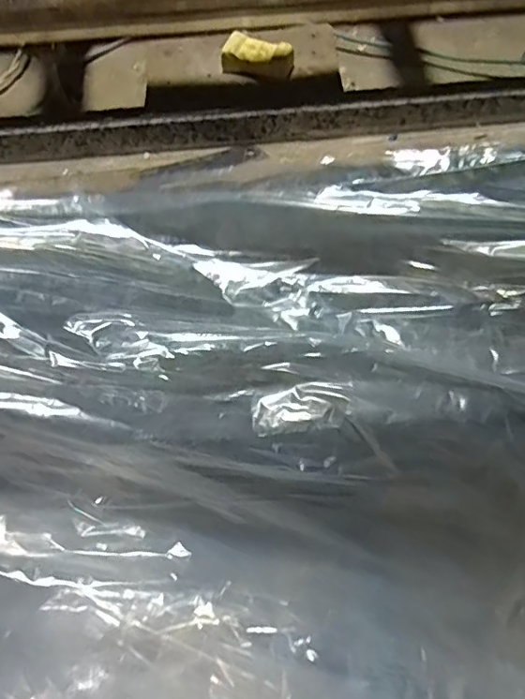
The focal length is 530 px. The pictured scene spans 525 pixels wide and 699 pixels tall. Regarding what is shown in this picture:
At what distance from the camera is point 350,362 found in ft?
0.99

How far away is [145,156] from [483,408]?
296 millimetres

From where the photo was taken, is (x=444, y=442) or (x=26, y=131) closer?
(x=444, y=442)

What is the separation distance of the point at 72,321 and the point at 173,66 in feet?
0.76

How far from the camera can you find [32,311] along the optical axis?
0.963ft

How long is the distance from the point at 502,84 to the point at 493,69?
0.177 feet

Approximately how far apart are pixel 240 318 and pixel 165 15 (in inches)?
7.41

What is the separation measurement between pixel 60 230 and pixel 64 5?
0.13 m

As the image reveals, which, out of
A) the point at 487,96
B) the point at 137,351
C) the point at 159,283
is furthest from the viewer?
the point at 487,96

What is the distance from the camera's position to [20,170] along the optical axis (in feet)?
1.33

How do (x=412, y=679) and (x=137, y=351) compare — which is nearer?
(x=137, y=351)

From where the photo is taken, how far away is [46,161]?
1.317 feet

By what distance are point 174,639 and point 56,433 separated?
19.0cm

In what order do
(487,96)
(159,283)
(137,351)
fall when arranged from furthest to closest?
1. (487,96)
2. (159,283)
3. (137,351)

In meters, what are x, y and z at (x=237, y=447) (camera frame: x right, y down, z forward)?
(-0.014, 0.056, 0.304)

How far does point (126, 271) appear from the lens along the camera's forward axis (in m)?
0.33

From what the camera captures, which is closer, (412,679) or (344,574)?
(412,679)

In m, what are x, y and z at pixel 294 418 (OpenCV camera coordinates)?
(0.019, 0.041, 0.316)

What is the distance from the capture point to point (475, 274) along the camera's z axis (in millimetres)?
322

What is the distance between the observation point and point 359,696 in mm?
348

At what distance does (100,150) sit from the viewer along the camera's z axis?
39.6 centimetres

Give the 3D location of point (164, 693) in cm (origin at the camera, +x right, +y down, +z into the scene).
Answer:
(-6.7, 23.6, 36.4)

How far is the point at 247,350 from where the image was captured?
299 millimetres
